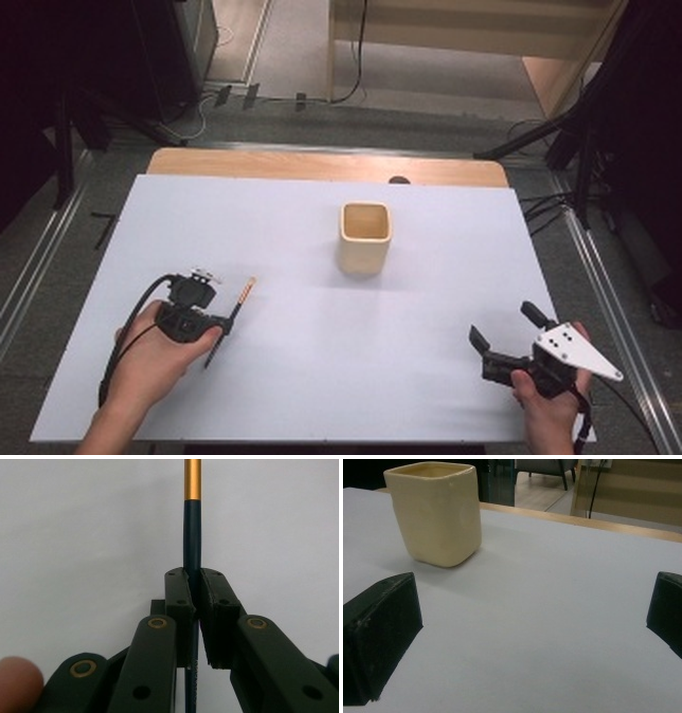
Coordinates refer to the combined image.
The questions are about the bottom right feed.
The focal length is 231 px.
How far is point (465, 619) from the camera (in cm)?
22.9
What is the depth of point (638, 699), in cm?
16.1
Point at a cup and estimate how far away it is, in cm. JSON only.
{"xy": [435, 511], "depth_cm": 25.0}
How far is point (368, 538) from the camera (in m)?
0.372
